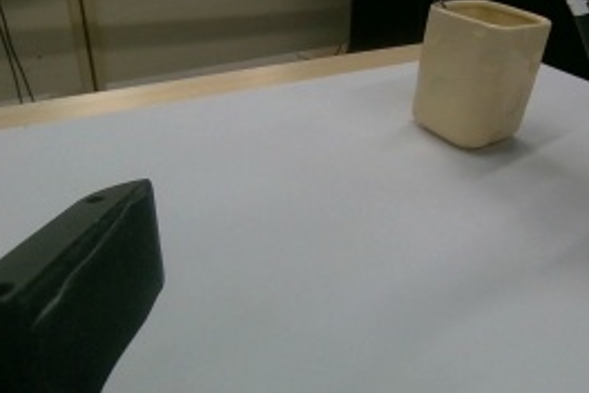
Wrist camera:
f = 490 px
**Question:** With an aperture of 20 centimetres, is the gripper too narrow for the cup?
Options: Yes | No
**Answer:** No

**Question:** Which way should someone move the cup so it appears centred left-to-right in the photo, with the camera unchanged?
Options: left | right
**Answer:** left

